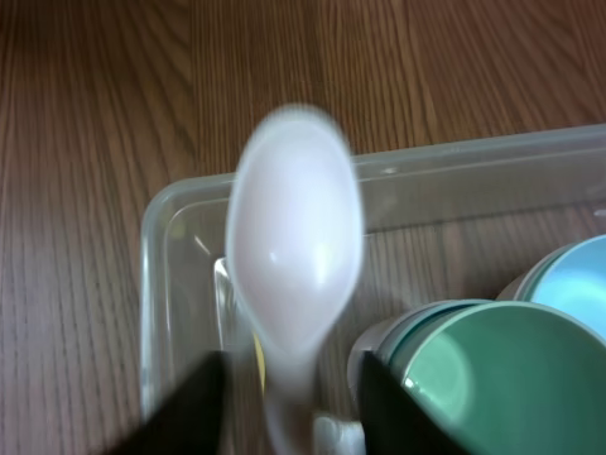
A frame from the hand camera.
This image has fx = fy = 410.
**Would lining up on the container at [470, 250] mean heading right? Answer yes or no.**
Yes.

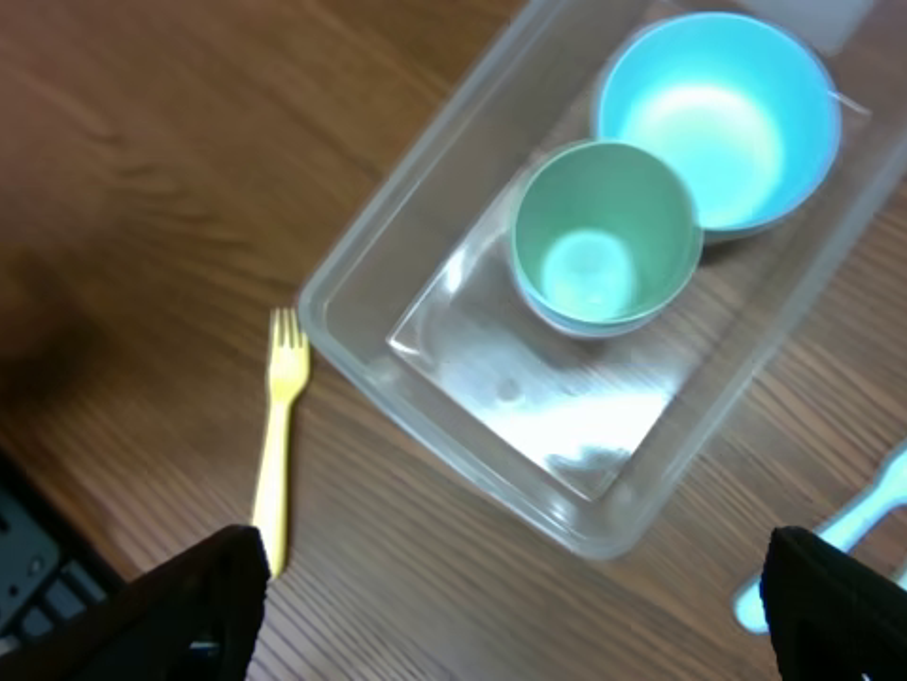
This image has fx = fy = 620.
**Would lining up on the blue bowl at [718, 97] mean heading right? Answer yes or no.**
Yes.

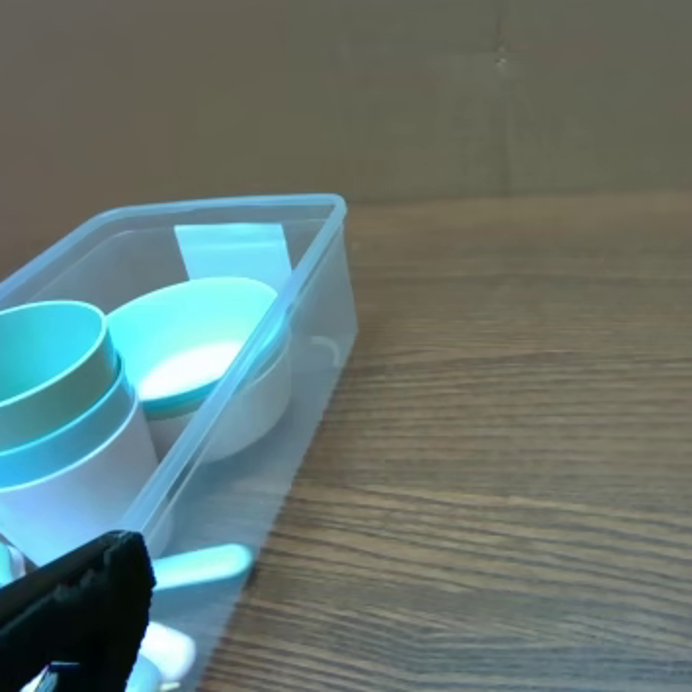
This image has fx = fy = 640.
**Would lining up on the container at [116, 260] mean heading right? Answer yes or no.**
No.

